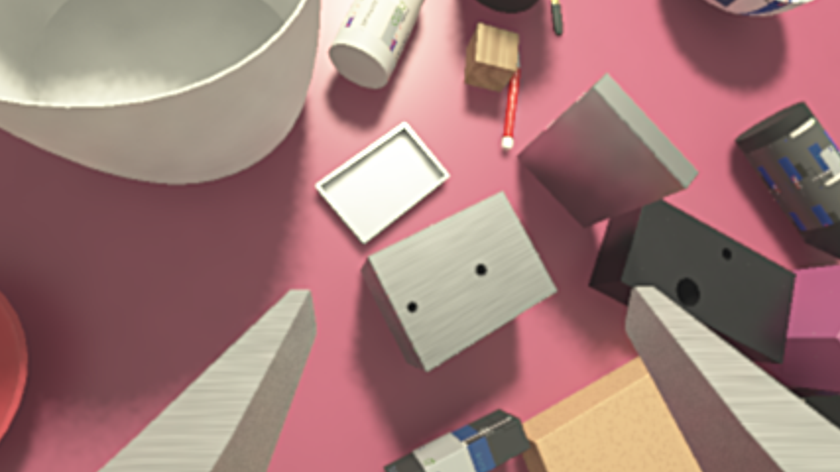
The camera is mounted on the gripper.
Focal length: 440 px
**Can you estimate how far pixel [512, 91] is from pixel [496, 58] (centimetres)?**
3.8 cm

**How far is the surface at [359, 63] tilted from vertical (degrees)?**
0°

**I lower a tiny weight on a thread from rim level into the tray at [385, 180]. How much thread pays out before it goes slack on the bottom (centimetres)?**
0.8 cm

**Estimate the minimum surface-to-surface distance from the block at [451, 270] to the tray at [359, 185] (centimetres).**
1.6 cm

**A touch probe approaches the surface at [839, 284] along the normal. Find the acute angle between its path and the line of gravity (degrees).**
90°

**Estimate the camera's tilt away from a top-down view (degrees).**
16°

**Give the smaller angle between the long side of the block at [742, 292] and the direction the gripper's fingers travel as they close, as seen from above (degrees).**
24°

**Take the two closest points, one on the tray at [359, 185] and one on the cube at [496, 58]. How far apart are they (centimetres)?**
7.1 cm

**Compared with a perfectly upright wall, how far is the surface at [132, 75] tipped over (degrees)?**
90°

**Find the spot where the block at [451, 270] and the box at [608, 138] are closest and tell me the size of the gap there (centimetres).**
6.6 cm

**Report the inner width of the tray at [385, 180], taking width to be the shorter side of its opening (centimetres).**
5.1 cm

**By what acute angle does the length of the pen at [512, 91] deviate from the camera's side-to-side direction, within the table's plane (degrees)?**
81°

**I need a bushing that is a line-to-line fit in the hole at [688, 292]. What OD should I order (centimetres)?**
2.3 cm

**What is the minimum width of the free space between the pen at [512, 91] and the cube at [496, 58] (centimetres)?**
0.6 cm

